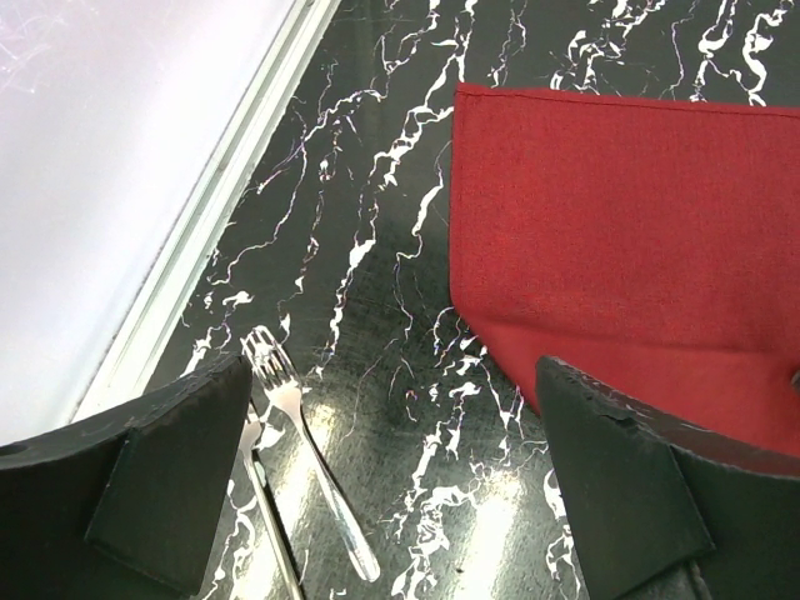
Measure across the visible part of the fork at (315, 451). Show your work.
Physical span ≈ 19.9 cm
Endpoints: (253, 329), (379, 574)
Span in pixels = √((379 - 253)² + (574 - 329)²) = 276 px
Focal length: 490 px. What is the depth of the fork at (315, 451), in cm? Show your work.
Distance = focal length × physical span / span in pixels = 490 × 19.9 / 276 = 35.3 cm
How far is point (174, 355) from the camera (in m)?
0.372
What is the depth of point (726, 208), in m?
0.401
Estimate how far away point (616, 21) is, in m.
0.447
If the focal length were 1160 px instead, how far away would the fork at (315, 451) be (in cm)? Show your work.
Distance = focal length × physical span / span in pixels = 1160 × 19.9 / 276 = 83.6 cm
